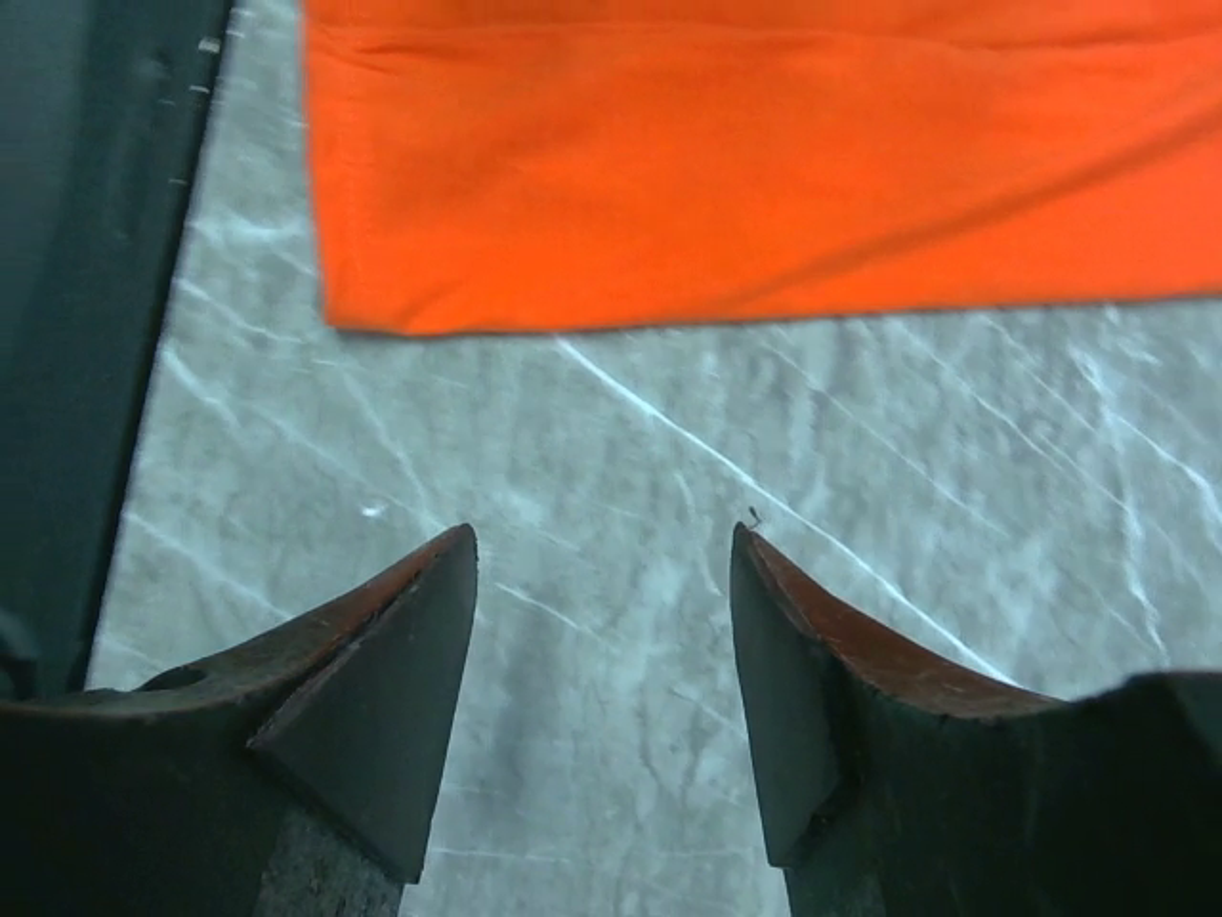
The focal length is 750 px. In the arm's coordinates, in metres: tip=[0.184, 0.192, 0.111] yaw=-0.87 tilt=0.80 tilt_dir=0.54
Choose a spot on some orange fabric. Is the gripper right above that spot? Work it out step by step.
Orange fabric: pixel (531, 163)
Where the gripper would land: (565, 482)
Error right in the image ≈ -0.011 m
Error up in the image ≈ 0.102 m
Image right, in the arm's axes = (cos(yaw), sin(yaw)) = (cos(-0.87), sin(-0.87)) = (0.645, -0.764)
Image up, in the arm's axes = (-sin(yaw), cos(yaw)) = (0.764, 0.645)
Move = error right * image right + error up * image up = -0.011 * (0.645, -0.764) + 0.102 * (0.764, 0.645) = (0.071, 0.074) m
Goal = tip + move = (0.184, 0.192) + (0.071, 0.074) = (0.255, 0.266) m
Distance to move = sqrt(0.071^2 + 0.074^2) = 0.103 m
Lined up (within 0.02 m)? 0.103 >= 0.02, so no
